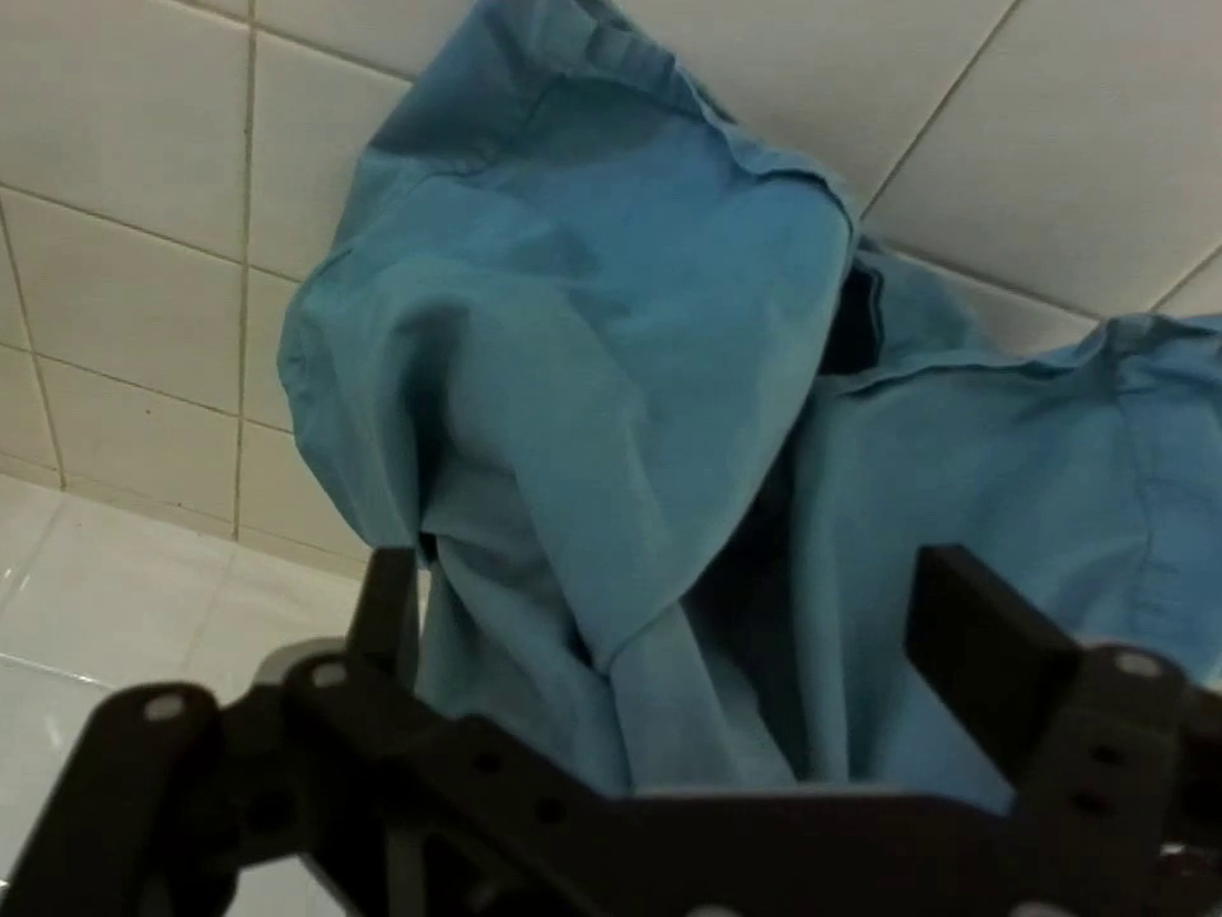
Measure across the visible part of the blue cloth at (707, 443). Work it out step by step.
Physical size ≈ 27.4 cm
Opposite edges: (320, 264), (1219, 680)
Apparent size = √((1219 − 320)² + (680 − 264)²) = 991 px
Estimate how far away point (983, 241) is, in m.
0.324
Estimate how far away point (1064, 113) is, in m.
0.286
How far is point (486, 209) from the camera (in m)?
0.303
